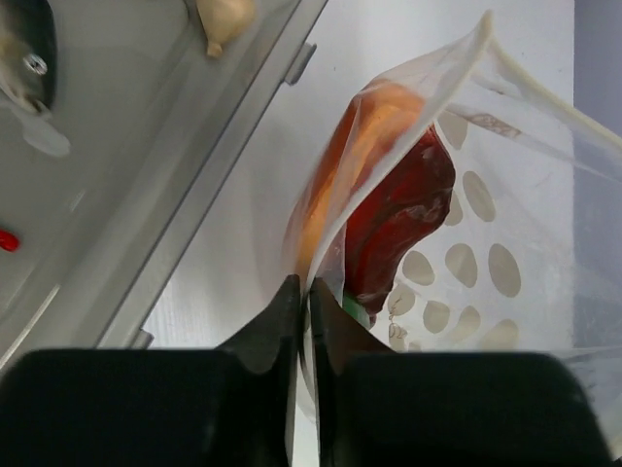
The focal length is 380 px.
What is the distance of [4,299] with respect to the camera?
246 millimetres

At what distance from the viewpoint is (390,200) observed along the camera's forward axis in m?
0.19

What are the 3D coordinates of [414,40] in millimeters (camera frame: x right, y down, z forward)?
(120, -232, 444)

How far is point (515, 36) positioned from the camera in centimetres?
55.5

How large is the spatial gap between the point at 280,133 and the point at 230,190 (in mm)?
73

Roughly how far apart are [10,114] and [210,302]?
0.625 ft

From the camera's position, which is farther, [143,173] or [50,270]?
[143,173]

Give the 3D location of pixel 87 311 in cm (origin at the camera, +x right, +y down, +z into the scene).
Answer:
(-16.3, 5.4, 27.2)

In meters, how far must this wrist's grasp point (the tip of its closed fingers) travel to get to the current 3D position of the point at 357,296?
0.07

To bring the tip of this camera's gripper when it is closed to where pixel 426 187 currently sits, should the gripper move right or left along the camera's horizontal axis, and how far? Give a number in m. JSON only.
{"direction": "right", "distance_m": 0.061}

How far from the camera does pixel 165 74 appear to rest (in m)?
0.30

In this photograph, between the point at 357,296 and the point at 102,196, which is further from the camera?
the point at 102,196

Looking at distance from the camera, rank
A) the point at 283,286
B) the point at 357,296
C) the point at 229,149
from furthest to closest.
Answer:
the point at 229,149 > the point at 357,296 > the point at 283,286

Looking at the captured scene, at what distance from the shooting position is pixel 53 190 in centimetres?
25.9

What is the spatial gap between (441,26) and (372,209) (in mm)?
392

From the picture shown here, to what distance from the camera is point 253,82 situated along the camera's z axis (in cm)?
25.0

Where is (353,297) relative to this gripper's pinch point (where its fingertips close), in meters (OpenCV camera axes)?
(0.025, 0.015, 0.066)

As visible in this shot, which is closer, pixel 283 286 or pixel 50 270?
pixel 283 286

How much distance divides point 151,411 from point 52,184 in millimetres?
287

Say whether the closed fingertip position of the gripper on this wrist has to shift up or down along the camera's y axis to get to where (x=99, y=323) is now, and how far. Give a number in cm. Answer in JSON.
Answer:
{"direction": "down", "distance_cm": 4.4}

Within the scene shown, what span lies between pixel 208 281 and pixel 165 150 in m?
0.11

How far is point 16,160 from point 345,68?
0.977 feet

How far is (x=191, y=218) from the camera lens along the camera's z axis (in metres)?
0.23

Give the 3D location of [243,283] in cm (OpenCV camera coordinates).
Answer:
(-6.1, 4.1, 33.6)

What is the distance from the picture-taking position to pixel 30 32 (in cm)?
21.9

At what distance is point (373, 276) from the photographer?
0.21 m

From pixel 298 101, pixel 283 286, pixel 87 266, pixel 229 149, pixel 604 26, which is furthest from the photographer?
pixel 604 26
